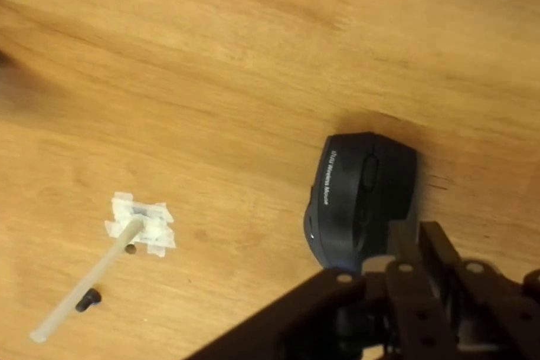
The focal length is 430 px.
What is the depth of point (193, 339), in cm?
33.9
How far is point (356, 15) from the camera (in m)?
0.227
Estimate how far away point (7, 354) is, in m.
0.365
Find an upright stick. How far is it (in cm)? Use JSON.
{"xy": [88, 278], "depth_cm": 25.1}
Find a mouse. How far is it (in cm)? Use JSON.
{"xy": [356, 198], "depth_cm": 24.2}
